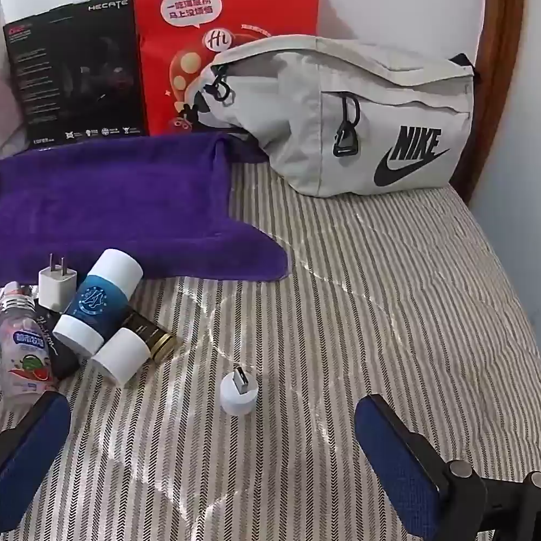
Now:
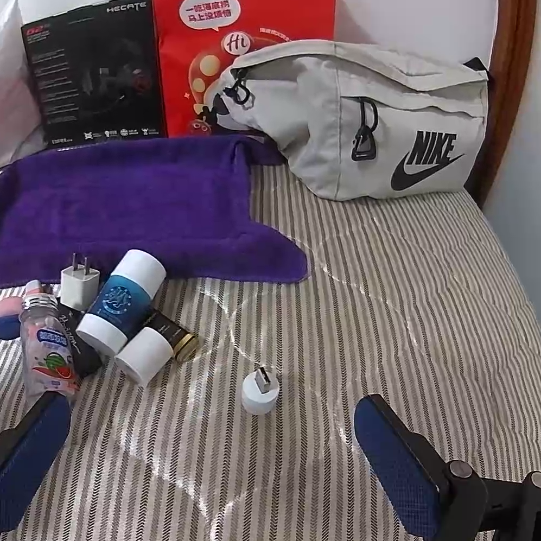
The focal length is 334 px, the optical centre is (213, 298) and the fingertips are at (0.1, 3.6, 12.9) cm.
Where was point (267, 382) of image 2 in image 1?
[245, 382]
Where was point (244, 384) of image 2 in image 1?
[223, 385]
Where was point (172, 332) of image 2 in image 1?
[149, 333]
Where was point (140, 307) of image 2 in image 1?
[116, 308]
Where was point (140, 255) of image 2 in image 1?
[117, 254]
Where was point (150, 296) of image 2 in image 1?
[127, 296]
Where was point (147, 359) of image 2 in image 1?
[124, 360]
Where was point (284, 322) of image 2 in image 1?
[263, 321]
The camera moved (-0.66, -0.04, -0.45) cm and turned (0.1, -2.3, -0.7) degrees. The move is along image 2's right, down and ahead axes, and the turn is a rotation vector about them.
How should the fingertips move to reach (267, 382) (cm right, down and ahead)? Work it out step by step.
Match in image 1: (245, 382)
Lens distortion: small
With the camera's turn undone = (245, 382) rotated by (-0.1, 2.3, 0.7) degrees = (258, 383)
Parallax in x = 258 − 267 = -9 px, too small to triangulate
Depth by eye ≈ 19.5 cm
Right of the camera ≈ 3.2 cm
Down from the camera ≈ 5.1 cm
Offset = (right, down, depth) − fingertips = (3.2, 5.1, 19.5) − (0.1, 3.6, 12.9) = (3.1, 1.5, 6.6) cm
Would the fingertips close on that exact spot? no
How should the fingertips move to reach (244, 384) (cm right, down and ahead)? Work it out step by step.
Match in image 1: (223, 385)
Lens distortion: small
With the camera's turn undone = (223, 385) rotated by (-0.1, 2.3, 0.7) degrees = (235, 386)
Parallax in x = 235 − 244 = -9 px, too small to triangulate
Depth by eye ≈ 20.1 cm
Right of the camera ≈ 2.0 cm
Down from the camera ≈ 5.4 cm
Offset = (right, down, depth) − fingertips = (2.0, 5.4, 20.1) − (0.1, 3.6, 12.9) = (1.9, 1.8, 7.2) cm
Would the fingertips close on that exact spot? no
